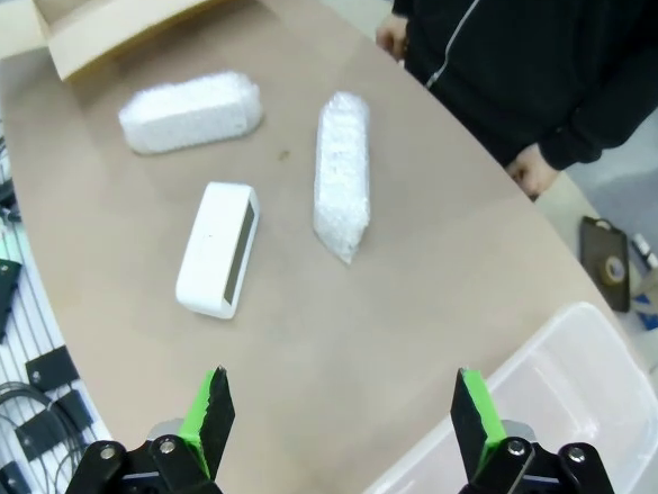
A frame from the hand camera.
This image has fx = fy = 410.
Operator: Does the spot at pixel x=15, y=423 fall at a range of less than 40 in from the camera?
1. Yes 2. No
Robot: 1. Yes
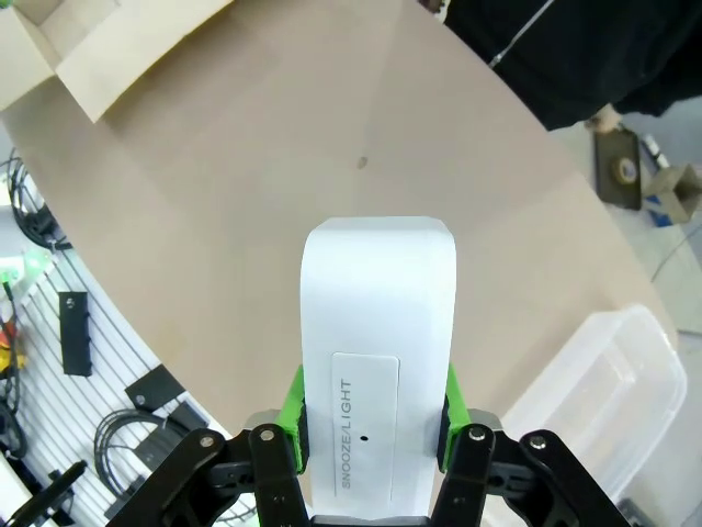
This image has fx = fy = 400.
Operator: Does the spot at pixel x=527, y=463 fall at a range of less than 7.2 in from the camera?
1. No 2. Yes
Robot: 2. Yes
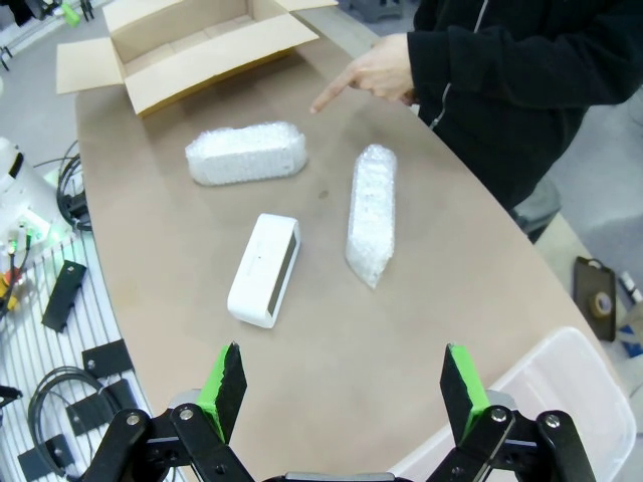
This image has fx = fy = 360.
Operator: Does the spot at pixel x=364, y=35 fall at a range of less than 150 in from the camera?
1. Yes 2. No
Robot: 1. Yes
